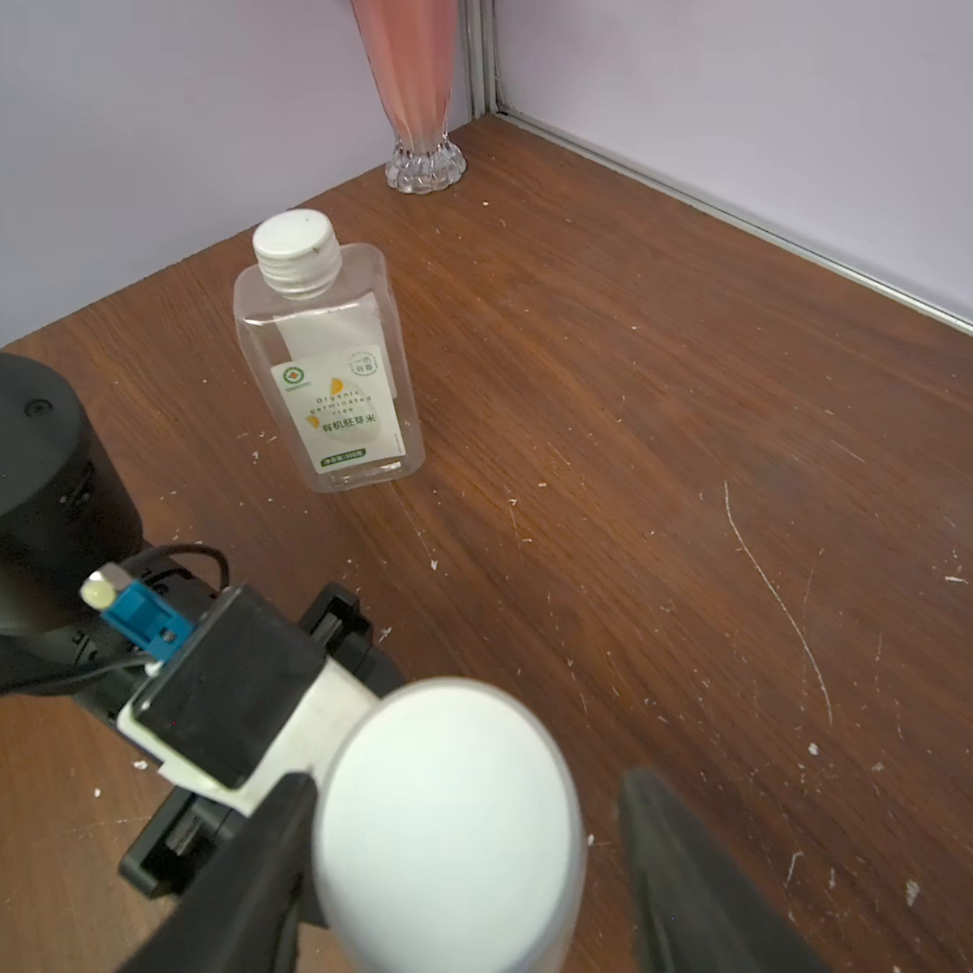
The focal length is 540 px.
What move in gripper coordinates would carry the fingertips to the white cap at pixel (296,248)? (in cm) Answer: left: 7.2 centimeters / up: 6.9 centimeters / forward: 21.5 centimeters
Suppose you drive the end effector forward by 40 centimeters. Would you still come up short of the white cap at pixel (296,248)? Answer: no
